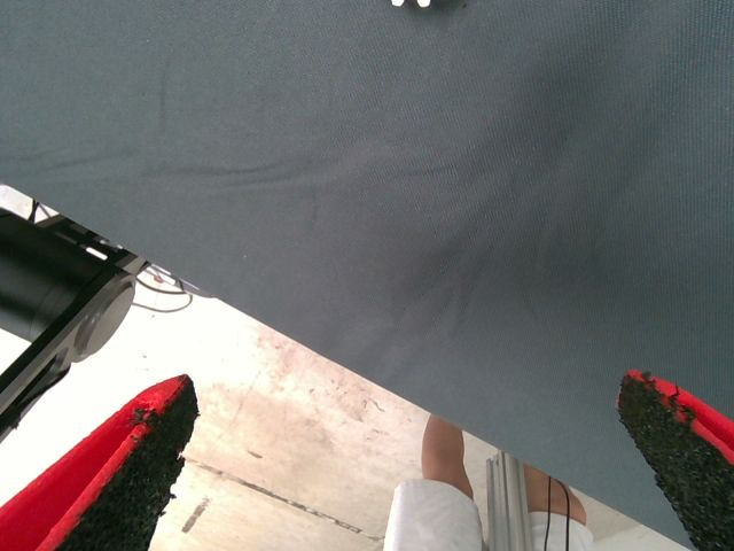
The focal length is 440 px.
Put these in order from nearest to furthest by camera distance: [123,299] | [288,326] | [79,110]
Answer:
[79,110]
[288,326]
[123,299]

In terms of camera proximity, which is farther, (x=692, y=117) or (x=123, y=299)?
(x=123, y=299)

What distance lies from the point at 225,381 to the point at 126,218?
1.796 metres

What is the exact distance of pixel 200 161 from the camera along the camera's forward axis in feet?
0.663

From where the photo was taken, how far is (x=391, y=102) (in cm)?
17.3

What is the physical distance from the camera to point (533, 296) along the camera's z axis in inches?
8.52

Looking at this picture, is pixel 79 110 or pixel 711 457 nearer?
pixel 711 457

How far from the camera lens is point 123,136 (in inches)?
7.88

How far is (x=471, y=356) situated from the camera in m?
0.246

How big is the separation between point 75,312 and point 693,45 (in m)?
0.547

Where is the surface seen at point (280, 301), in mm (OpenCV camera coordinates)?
(-49, 10, 246)

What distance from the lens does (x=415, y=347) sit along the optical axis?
0.249 m

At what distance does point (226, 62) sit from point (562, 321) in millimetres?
194

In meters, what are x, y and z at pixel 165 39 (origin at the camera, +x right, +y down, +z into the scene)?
(-0.080, -0.096, 0.172)

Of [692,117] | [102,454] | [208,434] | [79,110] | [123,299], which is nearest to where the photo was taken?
[102,454]

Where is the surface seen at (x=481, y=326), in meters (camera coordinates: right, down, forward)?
(0.058, 0.023, 0.233)

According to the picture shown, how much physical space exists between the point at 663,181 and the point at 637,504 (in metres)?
0.242

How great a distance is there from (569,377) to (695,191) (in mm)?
114

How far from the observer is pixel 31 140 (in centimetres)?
20.9

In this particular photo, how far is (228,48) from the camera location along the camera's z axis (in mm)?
171

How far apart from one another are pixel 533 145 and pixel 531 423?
17.4cm

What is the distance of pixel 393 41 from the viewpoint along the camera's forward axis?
0.525 feet

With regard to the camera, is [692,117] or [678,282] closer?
[692,117]
